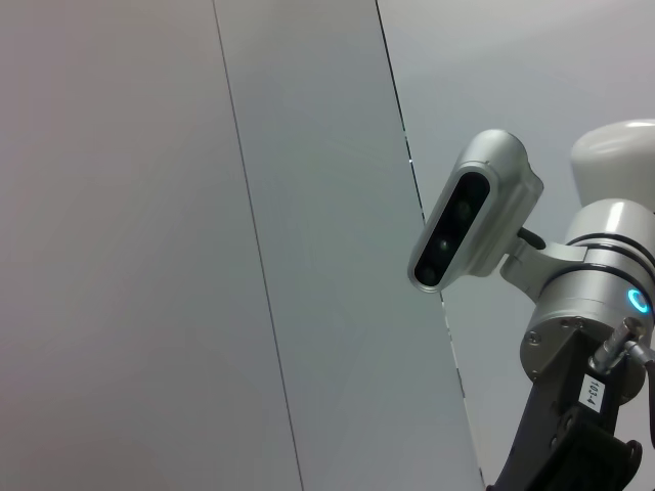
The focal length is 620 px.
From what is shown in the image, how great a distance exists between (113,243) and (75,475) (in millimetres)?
184

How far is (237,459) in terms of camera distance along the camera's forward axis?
583 millimetres

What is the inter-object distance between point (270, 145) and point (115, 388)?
0.34m

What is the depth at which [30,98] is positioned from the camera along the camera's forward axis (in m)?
0.50

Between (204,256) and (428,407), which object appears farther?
(428,407)

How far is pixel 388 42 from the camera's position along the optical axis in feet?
3.13

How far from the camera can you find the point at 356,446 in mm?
730

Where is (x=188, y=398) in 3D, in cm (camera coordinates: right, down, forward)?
(-11.7, 13.3, 55.5)

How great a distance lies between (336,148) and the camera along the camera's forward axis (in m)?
0.82

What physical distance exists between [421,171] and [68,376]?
2.015ft

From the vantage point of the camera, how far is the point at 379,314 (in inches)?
32.39

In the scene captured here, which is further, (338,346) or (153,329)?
(338,346)

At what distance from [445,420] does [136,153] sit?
57.8 centimetres

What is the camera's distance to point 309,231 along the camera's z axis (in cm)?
74.8

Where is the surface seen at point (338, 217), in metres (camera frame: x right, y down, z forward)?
(0.022, -0.040, 0.797)

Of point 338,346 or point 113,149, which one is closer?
point 113,149

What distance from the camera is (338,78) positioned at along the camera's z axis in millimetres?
861

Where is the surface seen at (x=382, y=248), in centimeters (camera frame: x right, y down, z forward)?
(8.5, 0.0, 86.2)

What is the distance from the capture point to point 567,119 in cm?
80.6

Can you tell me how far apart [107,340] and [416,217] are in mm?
556

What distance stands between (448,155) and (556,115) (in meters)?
0.16

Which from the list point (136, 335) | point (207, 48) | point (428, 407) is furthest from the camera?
point (428, 407)

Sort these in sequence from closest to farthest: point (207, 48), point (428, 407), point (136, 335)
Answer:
point (136, 335), point (207, 48), point (428, 407)
